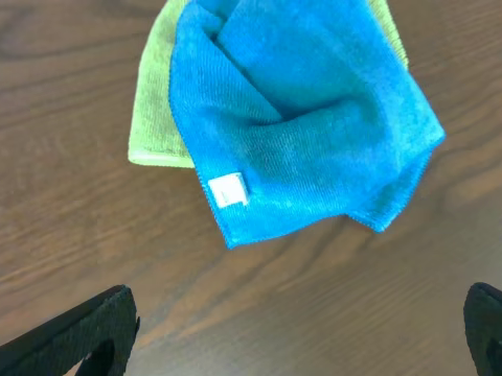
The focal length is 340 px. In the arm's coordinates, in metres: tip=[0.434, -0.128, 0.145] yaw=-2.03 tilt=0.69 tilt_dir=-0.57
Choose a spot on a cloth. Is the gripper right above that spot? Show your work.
Cloth: at (303, 114)
Going straight down, the gripper lands at: (275, 288)
Error right in the image ~ 0.014 m
Error up in the image ~ 0.113 m
Image right, in the arm's axes = (cos(yaw), sin(yaw)) = (cos(-2.03), sin(-2.03)) = (-0.443, -0.896)
Image up, in the arm's axes = (-sin(yaw), cos(yaw)) = (0.896, -0.443)
Move = error right * image right + error up * image up = 0.014 * (-0.443, -0.896) + 0.113 * (0.896, -0.443) = (0.095, -0.063) m
Target = tip + move = (0.434, -0.128) + (0.095, -0.063) = (0.529, -0.191) m
Distance to move = sqrt(0.095**2 + (-0.063)**2) = 0.114 m
Lined up (within 0.02 m)? 0.114 >= 0.02, so no
